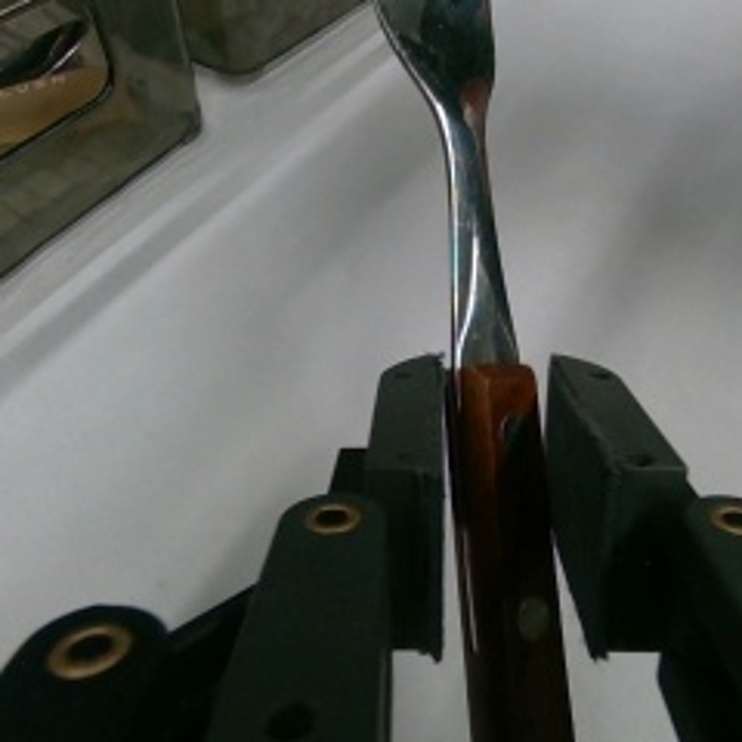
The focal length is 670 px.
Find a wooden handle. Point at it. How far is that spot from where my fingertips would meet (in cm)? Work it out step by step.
Where the fingertips would meet: at (492, 415), depth ≈ 11.4 cm
Wooden handle: at (520, 712), depth ≈ 7.9 cm
Ahead = object depth - fingertip depth = 7.9 - 11.4 = -3.5 cm
Right of the fingertips ≈ 0.0 cm
Down from the fingertips ≈ 3.3 cm
Straight-line distance = √(ahead² + right² + down²) = √((-3.5)² + 0.0² + 3.3²) = 4.8 cm
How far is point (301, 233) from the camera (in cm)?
21.0
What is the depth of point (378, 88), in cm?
25.8
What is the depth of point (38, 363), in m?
0.17
